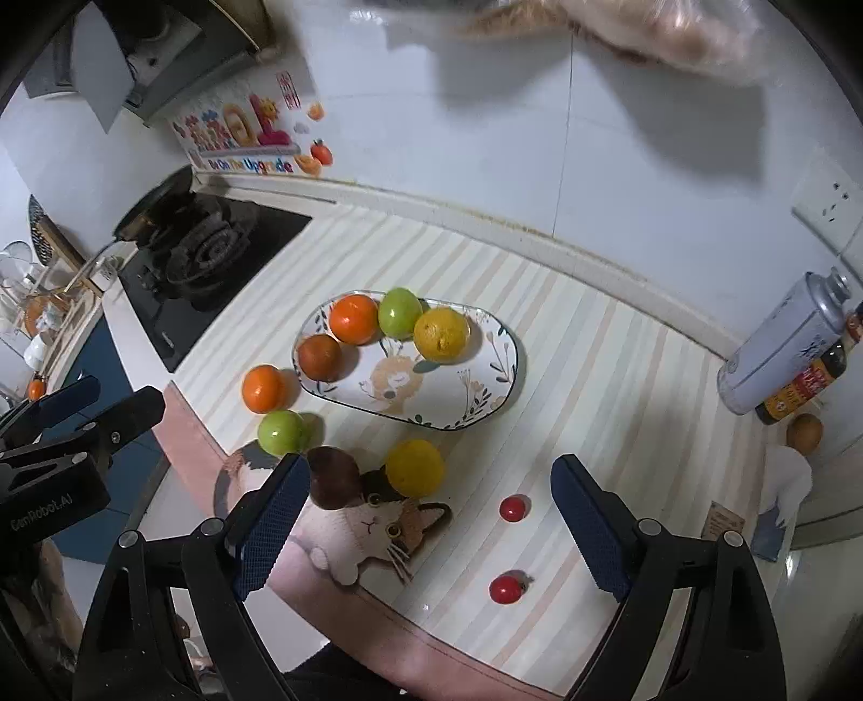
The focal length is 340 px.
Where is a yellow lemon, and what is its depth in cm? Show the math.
Position in the image: (415, 468)
Edge pixels: (402, 442), (428, 495)
Size in pixels = √((428 − 402)² + (495 − 442)²) = 59 px
Physical size ≈ 5.7 cm
Depth = focal length × physical size ÷ size in pixels = 340 × 5.7 ÷ 59 = 32.8 cm
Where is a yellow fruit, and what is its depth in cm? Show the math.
Position in the image: (442, 332)
Edge pixels: (416, 322), (465, 347)
Size in pixels = √((465 − 416)² + (347 − 322)²) = 55 px
Physical size ≈ 5.9 cm
Depth = focal length × physical size ÷ size in pixels = 340 × 5.9 ÷ 55 = 36.5 cm
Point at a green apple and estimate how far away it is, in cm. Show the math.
Position in the image: (399, 308)
Edge pixels: (387, 336), (409, 290)
Size in pixels = √((409 − 387)² + (336 − 290)²) = 51 px
Physical size ≈ 5.9 cm
Depth = focal length × physical size ÷ size in pixels = 340 × 5.9 ÷ 51 = 39.3 cm
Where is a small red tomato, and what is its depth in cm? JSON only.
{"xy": [505, 590], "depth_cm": 25.7}
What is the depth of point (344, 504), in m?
0.308
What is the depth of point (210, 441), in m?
0.395
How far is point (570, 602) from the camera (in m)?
0.256
